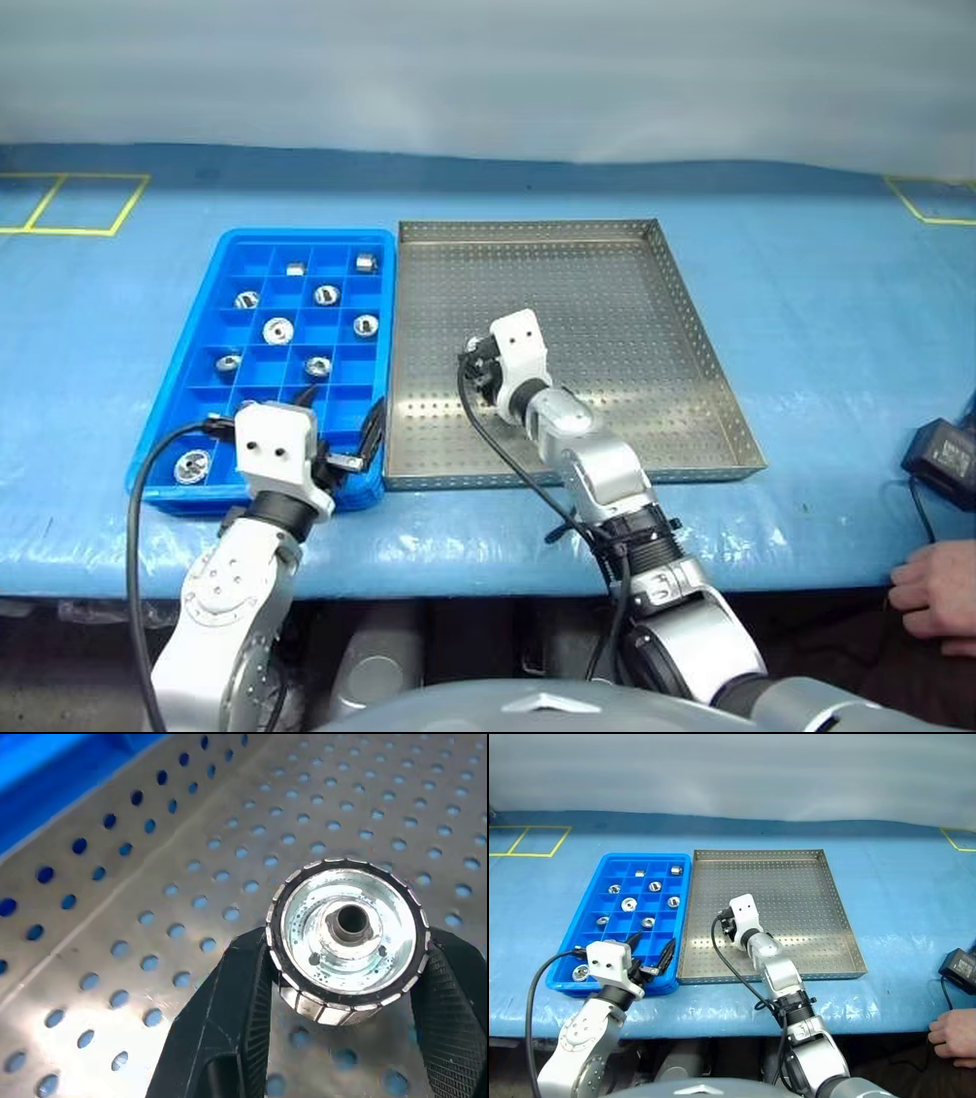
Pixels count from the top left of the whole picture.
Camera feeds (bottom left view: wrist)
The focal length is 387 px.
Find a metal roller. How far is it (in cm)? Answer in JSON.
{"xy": [348, 926], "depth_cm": 9.1}
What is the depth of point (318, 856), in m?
0.17
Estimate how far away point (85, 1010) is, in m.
0.13
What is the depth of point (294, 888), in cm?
9.4
